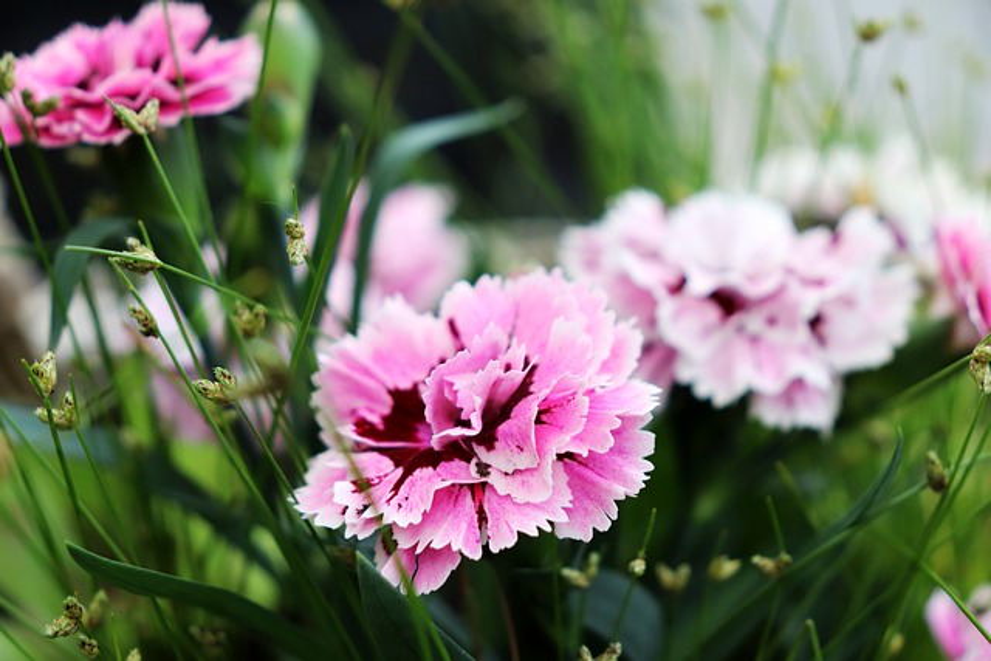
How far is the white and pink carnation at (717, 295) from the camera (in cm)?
48.6
